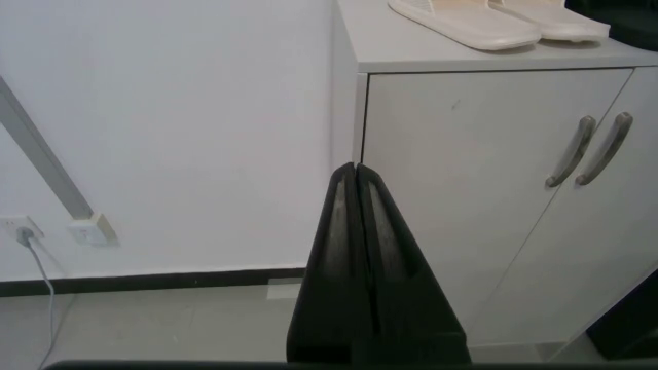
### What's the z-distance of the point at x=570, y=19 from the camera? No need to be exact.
Roughly 27 cm.

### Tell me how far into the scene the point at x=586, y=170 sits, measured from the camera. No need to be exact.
33 cm from the camera.

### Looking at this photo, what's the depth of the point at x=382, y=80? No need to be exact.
About 25 cm from the camera.

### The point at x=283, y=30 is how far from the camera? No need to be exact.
45 cm.

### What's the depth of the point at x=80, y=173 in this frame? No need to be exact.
Looks like 57 cm.

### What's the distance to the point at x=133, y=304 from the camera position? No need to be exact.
76 cm, roughly.

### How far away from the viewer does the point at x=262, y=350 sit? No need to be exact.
Approximately 71 cm.

